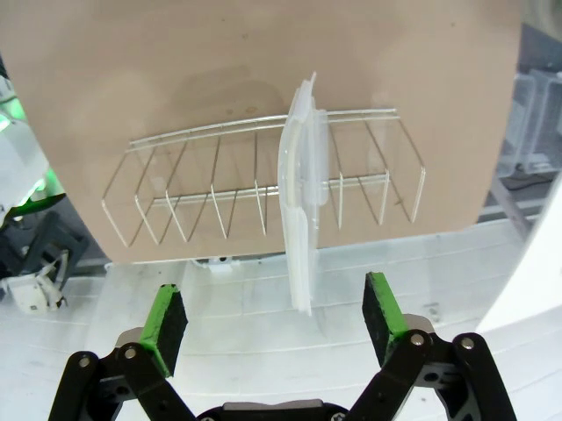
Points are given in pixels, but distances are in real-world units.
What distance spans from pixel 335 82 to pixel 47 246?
196.8cm

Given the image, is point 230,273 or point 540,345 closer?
point 540,345

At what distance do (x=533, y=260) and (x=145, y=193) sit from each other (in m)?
0.74

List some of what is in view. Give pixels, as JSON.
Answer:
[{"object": "wire rack", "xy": [219, 197]}]

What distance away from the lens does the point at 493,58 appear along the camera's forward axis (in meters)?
0.27

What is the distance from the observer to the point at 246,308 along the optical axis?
5.057ft

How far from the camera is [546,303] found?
685mm

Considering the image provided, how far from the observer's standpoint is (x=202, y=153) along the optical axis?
0.35 metres

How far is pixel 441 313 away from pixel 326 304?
56.5 cm

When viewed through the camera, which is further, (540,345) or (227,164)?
(540,345)

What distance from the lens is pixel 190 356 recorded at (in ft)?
4.53

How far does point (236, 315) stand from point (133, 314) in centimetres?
59.4

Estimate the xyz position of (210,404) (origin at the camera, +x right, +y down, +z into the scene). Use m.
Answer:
(-0.302, 0.815, 1.189)

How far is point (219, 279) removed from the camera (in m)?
1.71

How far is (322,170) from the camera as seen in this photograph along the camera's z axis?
0.37m

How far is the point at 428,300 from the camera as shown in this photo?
1400 mm

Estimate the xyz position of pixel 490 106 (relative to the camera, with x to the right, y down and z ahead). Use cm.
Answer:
(25.0, -13.1, 30.6)

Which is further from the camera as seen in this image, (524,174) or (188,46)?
(524,174)
